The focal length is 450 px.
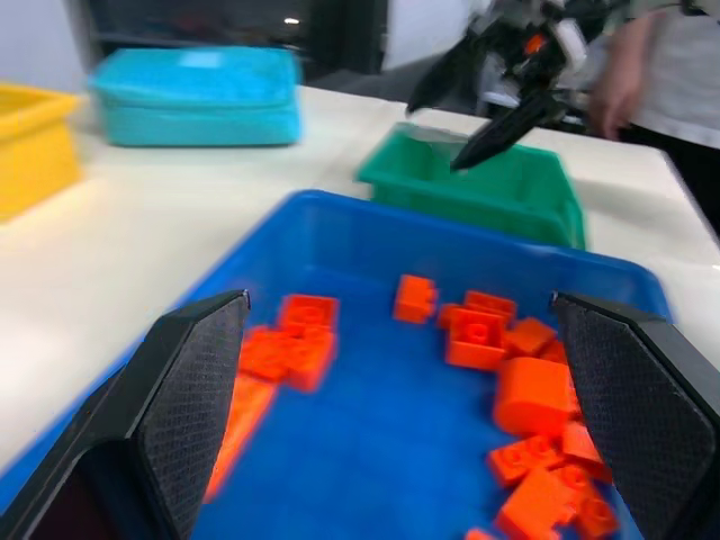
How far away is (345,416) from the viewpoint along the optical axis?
0.23 metres

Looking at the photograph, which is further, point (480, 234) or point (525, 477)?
point (480, 234)

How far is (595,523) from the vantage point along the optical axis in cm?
18.7

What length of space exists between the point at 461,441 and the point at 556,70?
23.7cm

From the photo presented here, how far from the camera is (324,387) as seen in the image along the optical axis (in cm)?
24.3

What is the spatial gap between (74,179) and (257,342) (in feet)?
0.99

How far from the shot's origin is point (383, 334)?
0.915 feet

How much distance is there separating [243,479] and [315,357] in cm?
6.9

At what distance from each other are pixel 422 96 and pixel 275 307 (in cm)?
21.0

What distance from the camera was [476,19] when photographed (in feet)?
1.00

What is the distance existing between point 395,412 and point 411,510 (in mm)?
50

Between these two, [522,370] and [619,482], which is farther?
[522,370]

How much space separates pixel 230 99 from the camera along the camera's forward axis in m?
0.47

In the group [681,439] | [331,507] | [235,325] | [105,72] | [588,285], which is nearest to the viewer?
[681,439]

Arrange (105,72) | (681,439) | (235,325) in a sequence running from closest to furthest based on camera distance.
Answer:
(681,439)
(235,325)
(105,72)

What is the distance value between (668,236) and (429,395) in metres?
0.34

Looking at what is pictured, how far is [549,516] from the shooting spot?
0.18 m

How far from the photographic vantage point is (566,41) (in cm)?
27.1

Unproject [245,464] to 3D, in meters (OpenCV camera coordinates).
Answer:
(-0.052, 0.089, 0.205)

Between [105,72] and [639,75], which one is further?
[639,75]

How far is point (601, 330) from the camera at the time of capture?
8.2 centimetres

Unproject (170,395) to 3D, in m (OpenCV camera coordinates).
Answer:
(-0.027, 0.018, 0.064)

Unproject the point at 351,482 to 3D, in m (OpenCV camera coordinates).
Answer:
(-0.003, 0.096, 0.203)
